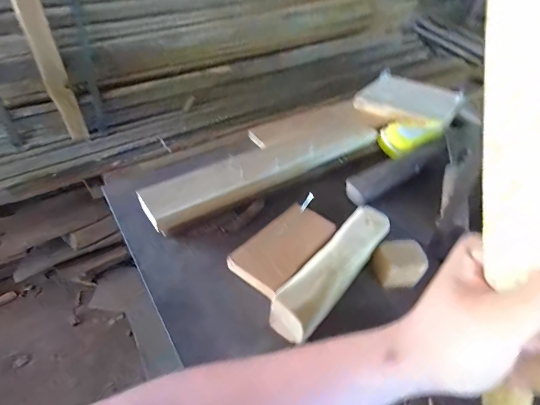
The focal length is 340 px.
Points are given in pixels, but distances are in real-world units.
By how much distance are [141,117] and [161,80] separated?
0.170 metres

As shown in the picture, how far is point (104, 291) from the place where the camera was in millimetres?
1181

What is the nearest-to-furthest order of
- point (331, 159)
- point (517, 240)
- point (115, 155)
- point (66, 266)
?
point (517, 240), point (331, 159), point (66, 266), point (115, 155)

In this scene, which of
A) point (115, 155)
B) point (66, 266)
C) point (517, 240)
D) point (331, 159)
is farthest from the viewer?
point (115, 155)

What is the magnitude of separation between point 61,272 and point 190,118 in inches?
29.11

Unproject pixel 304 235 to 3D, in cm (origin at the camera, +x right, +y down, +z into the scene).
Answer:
(4.4, 4.3, 43.7)

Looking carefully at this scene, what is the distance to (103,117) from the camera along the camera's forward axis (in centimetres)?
135.1

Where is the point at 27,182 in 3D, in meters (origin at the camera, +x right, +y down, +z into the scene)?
(-0.857, -0.072, 1.209)

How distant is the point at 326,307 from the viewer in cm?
33.6

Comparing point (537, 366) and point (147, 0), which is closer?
point (537, 366)

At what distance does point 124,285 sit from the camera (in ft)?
3.882

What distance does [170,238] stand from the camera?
434 millimetres

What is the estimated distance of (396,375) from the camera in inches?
8.13

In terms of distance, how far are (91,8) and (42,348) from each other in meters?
1.177

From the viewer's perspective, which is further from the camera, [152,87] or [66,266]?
[152,87]

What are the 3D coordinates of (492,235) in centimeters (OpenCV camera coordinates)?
(11.3, 1.7, 17.4)

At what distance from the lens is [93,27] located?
49.21 inches

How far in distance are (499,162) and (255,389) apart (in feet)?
0.678

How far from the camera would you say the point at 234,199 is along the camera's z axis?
1.530 feet

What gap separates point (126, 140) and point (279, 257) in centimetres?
110.8

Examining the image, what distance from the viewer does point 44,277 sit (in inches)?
46.46

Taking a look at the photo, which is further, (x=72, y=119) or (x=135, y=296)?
(x=72, y=119)

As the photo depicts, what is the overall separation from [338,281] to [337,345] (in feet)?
0.369
